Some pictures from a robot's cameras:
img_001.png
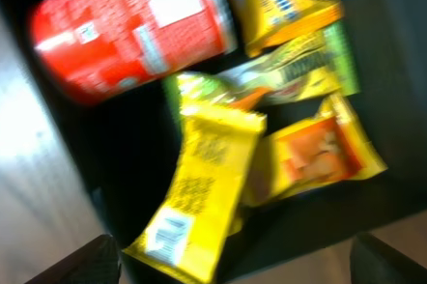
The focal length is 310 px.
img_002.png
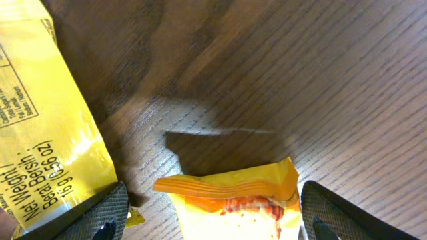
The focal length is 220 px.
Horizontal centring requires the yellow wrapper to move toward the right.
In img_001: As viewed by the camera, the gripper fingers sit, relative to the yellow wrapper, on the left.
